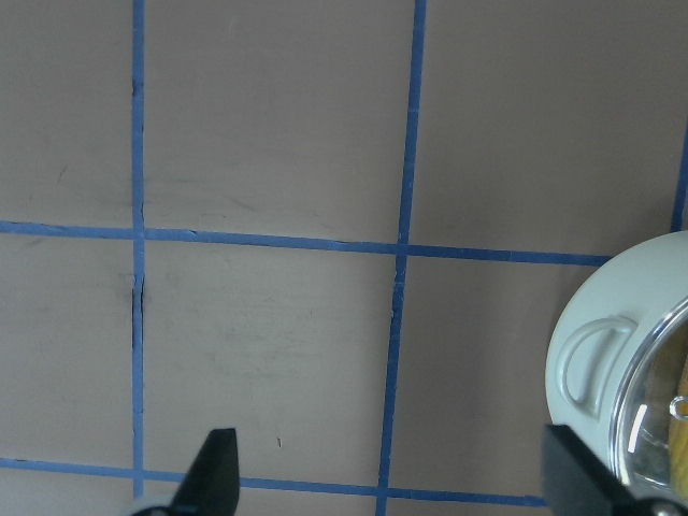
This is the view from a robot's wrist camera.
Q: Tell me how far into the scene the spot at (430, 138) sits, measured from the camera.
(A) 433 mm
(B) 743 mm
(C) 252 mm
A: (A)
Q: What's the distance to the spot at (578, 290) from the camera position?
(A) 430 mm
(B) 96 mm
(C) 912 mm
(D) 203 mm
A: (A)
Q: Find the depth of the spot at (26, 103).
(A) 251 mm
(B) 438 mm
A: (B)
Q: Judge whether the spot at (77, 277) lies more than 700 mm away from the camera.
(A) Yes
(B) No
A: (B)
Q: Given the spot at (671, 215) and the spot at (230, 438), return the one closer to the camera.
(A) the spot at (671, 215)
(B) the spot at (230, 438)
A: (B)
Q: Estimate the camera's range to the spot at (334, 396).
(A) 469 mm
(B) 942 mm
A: (A)
